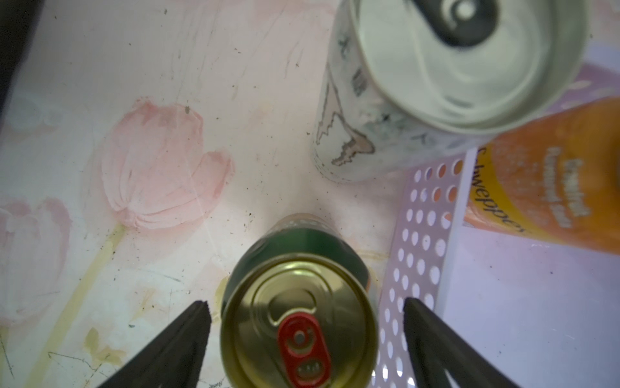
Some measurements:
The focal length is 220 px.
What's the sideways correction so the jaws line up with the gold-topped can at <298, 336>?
3mm to the left

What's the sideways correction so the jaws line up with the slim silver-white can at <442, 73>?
31mm to the right

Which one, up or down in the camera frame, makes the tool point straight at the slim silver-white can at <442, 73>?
up

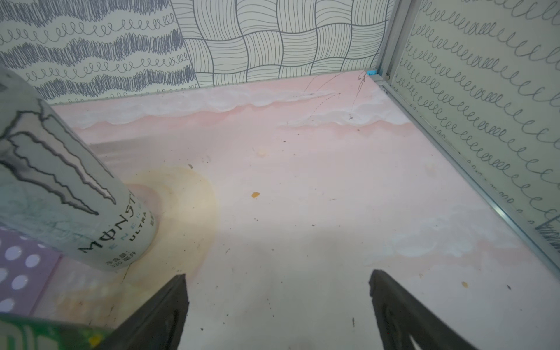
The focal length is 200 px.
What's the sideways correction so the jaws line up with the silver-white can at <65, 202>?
125mm to the left

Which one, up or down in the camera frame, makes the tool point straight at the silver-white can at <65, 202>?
up

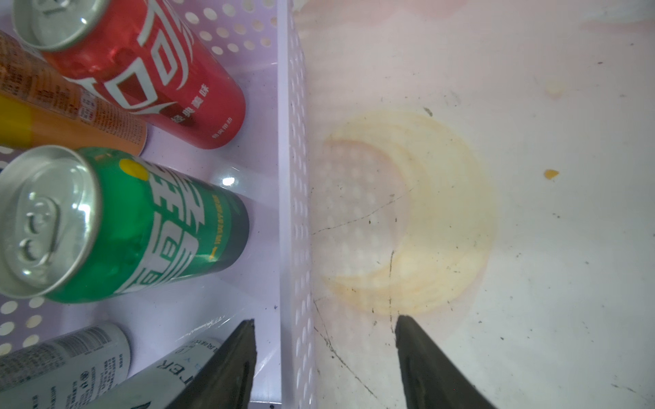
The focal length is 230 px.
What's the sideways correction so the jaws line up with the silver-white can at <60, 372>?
179mm to the left

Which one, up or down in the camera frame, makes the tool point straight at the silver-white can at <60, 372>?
down

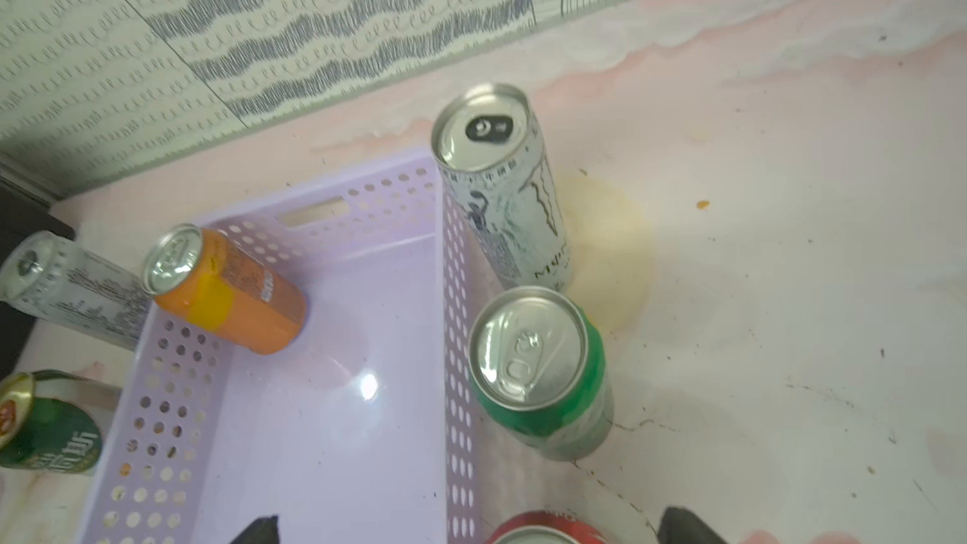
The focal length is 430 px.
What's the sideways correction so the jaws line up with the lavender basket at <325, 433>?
114mm to the left

